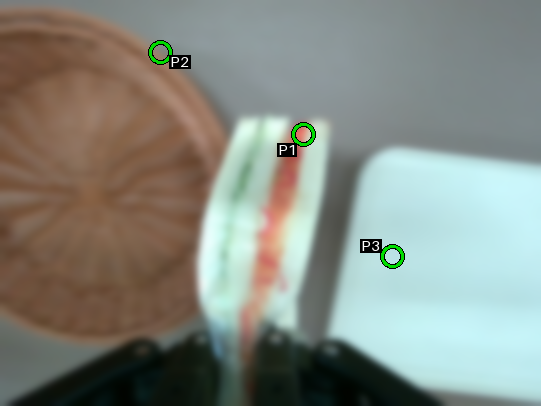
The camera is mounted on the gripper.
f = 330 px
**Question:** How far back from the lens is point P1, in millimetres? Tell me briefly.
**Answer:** Roughly 164 mm from the viewpoint.

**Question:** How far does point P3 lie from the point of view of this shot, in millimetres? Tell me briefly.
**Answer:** About 338 mm.

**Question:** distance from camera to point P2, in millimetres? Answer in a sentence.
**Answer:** I'd estimate 285 mm.

